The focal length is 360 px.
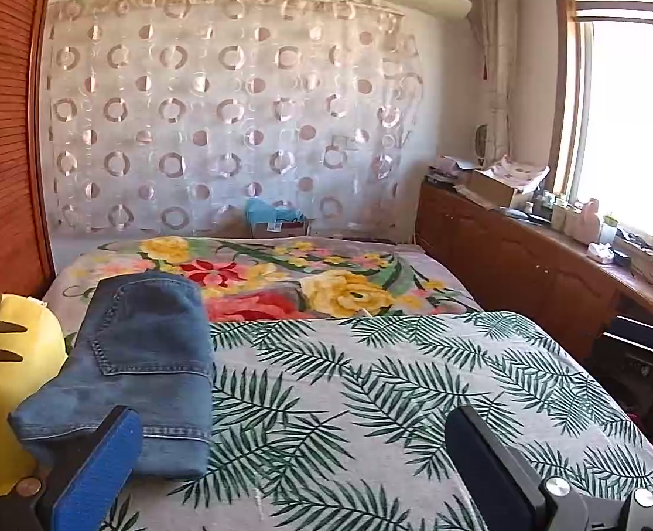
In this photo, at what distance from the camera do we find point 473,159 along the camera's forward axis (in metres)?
2.337

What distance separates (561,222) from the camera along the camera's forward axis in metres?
1.624

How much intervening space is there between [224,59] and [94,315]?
1.798 metres

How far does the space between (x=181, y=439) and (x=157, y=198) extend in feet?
6.217

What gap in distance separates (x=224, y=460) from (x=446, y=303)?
1037 millimetres

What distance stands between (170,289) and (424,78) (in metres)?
2.235

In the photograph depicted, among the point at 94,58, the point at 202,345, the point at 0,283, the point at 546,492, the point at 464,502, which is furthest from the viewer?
the point at 94,58

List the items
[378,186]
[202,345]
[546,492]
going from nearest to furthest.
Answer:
[546,492] → [202,345] → [378,186]

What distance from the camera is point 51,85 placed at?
4.496ft

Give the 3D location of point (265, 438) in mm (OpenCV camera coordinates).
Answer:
(-51, 147, 282)

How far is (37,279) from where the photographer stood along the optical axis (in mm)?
867

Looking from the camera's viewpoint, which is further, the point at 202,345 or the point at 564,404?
the point at 564,404

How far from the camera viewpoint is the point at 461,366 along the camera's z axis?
41.6 centimetres

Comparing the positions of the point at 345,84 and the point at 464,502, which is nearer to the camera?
the point at 464,502

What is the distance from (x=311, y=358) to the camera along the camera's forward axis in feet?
1.291

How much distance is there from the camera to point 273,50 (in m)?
1.734

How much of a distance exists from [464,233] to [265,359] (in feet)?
5.930

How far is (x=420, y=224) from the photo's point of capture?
7.710ft

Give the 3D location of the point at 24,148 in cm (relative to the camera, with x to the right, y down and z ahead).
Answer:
(-87.6, -38.9, 75.9)

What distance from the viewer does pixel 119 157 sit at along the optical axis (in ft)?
5.544

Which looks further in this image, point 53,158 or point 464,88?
point 464,88

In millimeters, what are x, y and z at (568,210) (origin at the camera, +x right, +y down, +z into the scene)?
(1266, -324, 1574)

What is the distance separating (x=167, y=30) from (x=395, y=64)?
4.307ft
